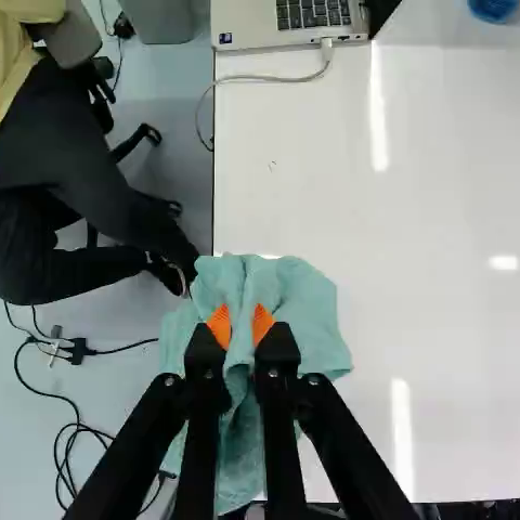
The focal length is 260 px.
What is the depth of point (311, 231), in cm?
32.5
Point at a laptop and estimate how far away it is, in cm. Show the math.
Position in the image: (244, 24)
Edge pixels: (211, 25), (381, 25)
Apparent size = 381 - 211 = 170 px
Real size ≈ 23.6 cm
Depth = focal length · real size / apparent size = 260 · 23.6 / 170 = 36.1 cm
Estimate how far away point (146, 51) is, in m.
1.319
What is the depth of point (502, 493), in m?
0.262
